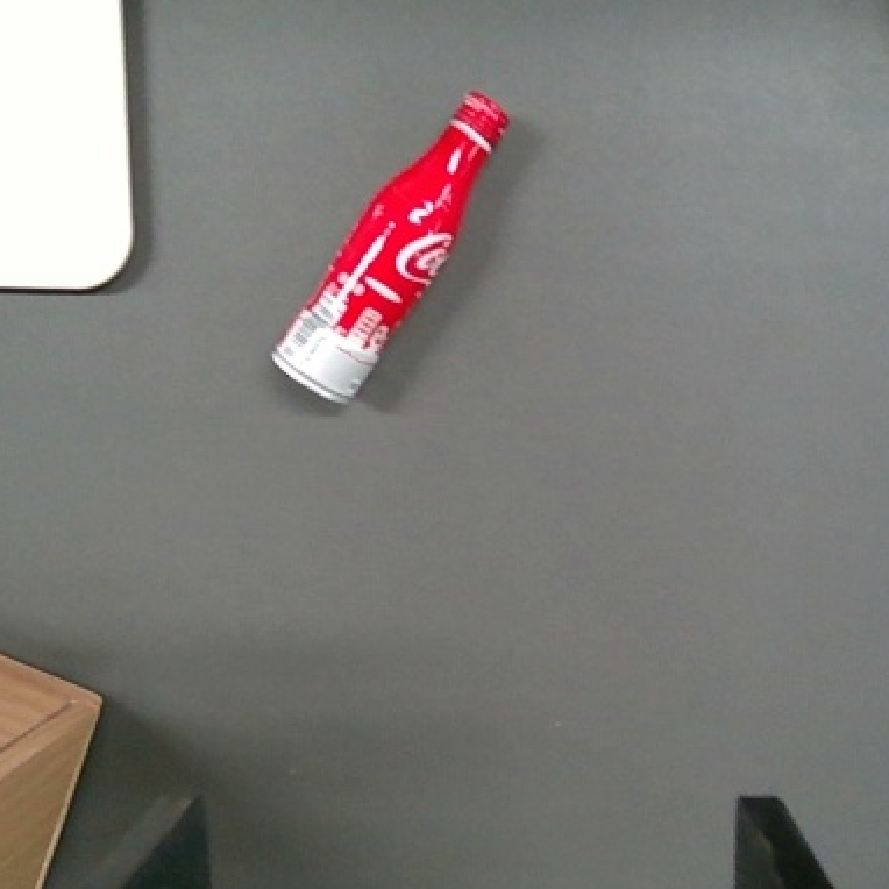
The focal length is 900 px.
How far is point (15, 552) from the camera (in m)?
0.58
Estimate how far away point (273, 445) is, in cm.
56.0
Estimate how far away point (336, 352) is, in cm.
50.4
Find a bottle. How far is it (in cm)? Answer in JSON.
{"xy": [396, 250], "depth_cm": 49.6}
